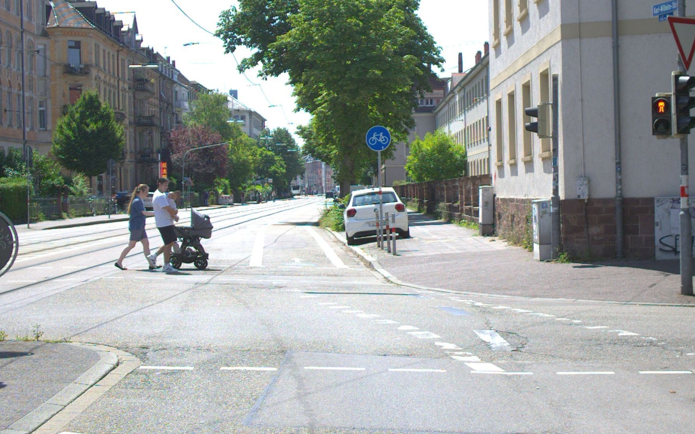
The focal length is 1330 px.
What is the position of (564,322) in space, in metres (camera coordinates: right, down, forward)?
(2.45, 1.19, 15.07)

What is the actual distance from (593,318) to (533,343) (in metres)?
2.38

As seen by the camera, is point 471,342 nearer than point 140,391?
No

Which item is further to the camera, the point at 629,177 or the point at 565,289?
the point at 629,177

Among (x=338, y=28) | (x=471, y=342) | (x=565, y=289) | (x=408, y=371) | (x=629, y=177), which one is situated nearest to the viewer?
(x=408, y=371)

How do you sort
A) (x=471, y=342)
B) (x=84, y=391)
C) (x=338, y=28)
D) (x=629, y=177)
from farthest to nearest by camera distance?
(x=338, y=28) > (x=629, y=177) > (x=471, y=342) > (x=84, y=391)

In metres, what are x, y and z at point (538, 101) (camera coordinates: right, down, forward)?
(4.09, -2.45, 28.51)

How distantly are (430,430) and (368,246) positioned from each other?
2501 centimetres

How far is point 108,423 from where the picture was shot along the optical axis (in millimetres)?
8756

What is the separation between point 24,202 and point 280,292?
45777 mm

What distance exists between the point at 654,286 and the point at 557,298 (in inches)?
63.8

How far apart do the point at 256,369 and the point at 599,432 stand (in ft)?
11.8

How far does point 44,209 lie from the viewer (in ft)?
221

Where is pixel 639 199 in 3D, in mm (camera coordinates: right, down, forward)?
(5003, -304, 22838)

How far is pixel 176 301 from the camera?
17952 millimetres

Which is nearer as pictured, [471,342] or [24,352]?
[24,352]

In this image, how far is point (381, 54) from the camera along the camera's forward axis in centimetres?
5099

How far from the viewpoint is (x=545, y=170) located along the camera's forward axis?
27.1 m

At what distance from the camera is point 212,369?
11209 millimetres

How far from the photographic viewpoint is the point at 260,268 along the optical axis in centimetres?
2553

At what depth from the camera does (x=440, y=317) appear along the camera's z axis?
1559cm

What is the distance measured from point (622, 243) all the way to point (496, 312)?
23.7 ft

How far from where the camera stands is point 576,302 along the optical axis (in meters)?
18.5
